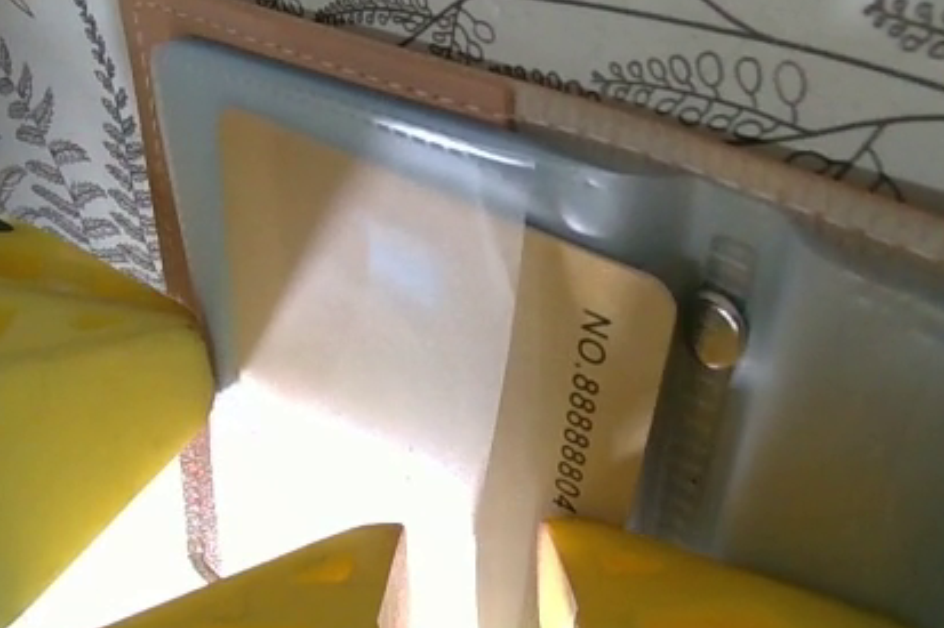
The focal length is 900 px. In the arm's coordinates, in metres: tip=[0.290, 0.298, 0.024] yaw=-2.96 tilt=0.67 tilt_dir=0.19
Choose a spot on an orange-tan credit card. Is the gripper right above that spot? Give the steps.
Orange-tan credit card: at (597, 373)
Going straight down, the gripper lands at: (509, 532)
Gap right in the picture ~ 0.010 m
Gap up in the picture ~ 0.026 m
Picture right, in the arm's axes = (cos(yaw), sin(yaw)) = (cos(-2.96), sin(-2.96)) = (-0.984, -0.181)
Picture up, in the arm's axes = (-sin(yaw), cos(yaw)) = (0.181, -0.984)
Move = gap right * picture right + gap up * picture up = 0.010 * (-0.984, -0.181) + 0.026 * (0.181, -0.984) = (-0.005, -0.027) m
New position = tip + move = (0.290, 0.298) + (-0.005, -0.027) = (0.285, 0.271) m
Length of the move = sqrt((-0.005)**2 + (-0.027)**2) = 0.027 m
Lined up (within 0.02 m)? 0.027 >= 0.02, so no
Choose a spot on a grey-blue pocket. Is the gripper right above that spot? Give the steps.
Grey-blue pocket: at (917, 453)
Going straight down, the gripper lands at: (509, 532)
Gap right in the picture ~ 0.036 m
Gap up in the picture ~ 0.029 m
Picture right, in the arm's axes = (cos(yaw), sin(yaw)) = (cos(-2.96), sin(-2.96)) = (-0.984, -0.181)
Picture up, in the arm's axes = (-sin(yaw), cos(yaw)) = (0.181, -0.984)
Move = gap right * picture right + gap up * picture up = 0.036 * (-0.984, -0.181) + 0.029 * (0.181, -0.984) = (-0.030, -0.035) m
New position = tip + move = (0.290, 0.298) + (-0.030, -0.035) = (0.260, 0.263) m
Length of the move = sqrt((-0.030)**2 + (-0.035)**2) = 0.046 m
Lined up (within 0.02 m)? 0.046 >= 0.02, so no
